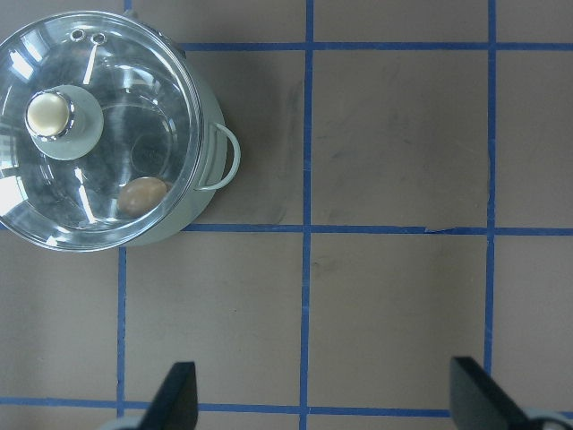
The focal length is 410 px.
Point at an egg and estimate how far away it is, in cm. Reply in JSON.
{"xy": [144, 193], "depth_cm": 46.6}
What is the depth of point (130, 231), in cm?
41.1
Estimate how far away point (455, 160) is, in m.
0.53
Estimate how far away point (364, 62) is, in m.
0.54
